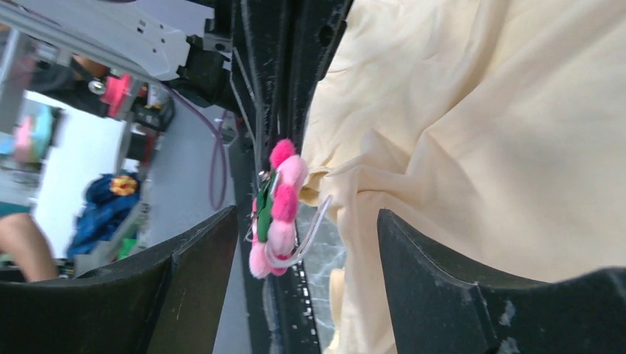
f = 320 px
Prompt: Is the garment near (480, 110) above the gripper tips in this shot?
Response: Yep.

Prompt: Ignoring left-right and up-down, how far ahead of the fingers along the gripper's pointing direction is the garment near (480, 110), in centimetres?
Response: Roughly 12.9 cm.

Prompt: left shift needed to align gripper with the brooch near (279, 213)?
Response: Yep.

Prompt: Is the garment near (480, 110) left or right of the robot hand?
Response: Right.

